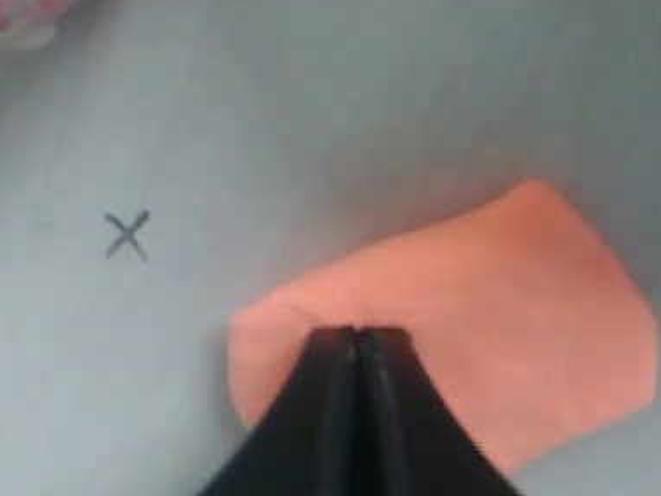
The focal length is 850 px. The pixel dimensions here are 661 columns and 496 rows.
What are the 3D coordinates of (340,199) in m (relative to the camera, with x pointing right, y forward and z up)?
(0.001, 0.128, 0.007)

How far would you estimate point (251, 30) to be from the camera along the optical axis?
12.0cm

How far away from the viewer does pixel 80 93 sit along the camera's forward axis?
0.125 metres

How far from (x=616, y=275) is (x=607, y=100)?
0.027 meters

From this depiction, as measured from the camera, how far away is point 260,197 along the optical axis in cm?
12.9

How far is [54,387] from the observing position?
14.3cm

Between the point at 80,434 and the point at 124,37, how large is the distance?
66mm

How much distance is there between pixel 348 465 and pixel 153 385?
6.1cm

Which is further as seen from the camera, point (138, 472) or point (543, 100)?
point (138, 472)

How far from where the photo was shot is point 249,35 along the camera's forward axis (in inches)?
4.72

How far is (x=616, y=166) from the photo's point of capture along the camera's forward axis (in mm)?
124

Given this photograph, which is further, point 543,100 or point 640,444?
point 640,444

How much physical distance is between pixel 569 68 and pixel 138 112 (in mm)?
63

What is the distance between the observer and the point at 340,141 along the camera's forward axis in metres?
0.125

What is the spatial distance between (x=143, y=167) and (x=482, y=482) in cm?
7.1

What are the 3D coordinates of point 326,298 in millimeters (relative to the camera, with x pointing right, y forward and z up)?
(-1, 130, -8)

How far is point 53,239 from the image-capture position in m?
0.133

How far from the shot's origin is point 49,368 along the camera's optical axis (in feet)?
0.464

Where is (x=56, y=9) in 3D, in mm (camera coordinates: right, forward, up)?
(-31, 98, 27)

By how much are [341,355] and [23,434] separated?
67 mm
